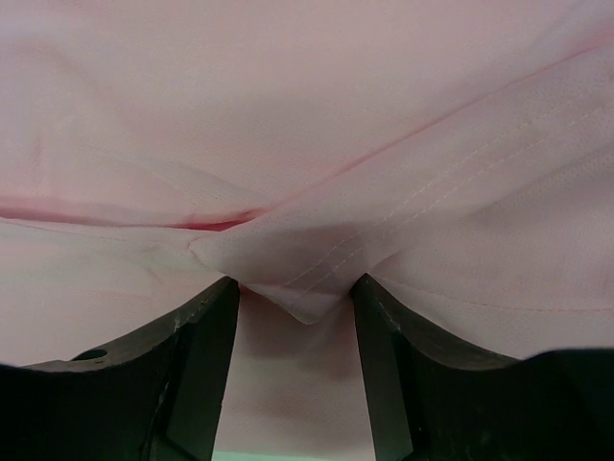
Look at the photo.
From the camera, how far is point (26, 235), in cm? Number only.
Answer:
15.7
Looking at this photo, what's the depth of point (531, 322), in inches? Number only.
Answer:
5.7
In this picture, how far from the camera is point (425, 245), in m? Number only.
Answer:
0.145
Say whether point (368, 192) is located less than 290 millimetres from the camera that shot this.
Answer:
yep
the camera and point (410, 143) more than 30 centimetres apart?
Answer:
nope
